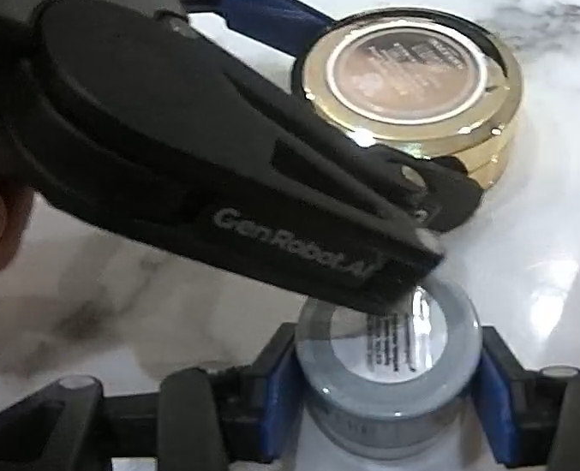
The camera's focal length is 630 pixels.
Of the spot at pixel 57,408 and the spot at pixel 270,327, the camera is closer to the spot at pixel 57,408.
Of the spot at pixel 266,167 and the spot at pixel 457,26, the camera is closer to the spot at pixel 266,167.
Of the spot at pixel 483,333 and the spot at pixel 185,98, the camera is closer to the spot at pixel 185,98.
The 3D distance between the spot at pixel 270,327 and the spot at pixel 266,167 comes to 0.08 meters.
